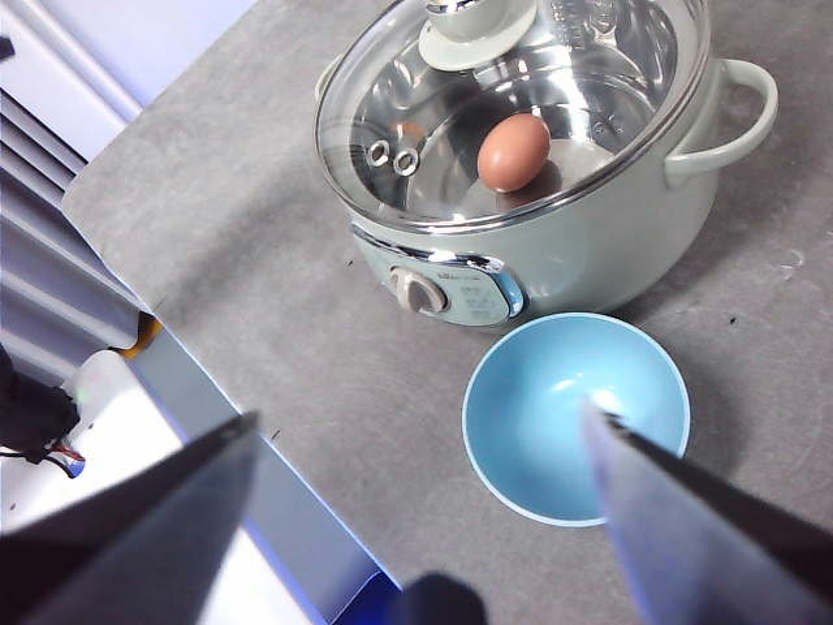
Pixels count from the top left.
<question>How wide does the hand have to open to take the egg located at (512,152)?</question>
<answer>Approximately 5.5 cm</answer>
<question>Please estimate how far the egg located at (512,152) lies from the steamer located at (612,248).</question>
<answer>Approximately 10.6 cm</answer>
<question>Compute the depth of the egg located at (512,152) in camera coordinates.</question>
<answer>Approximately 38.7 cm</answer>
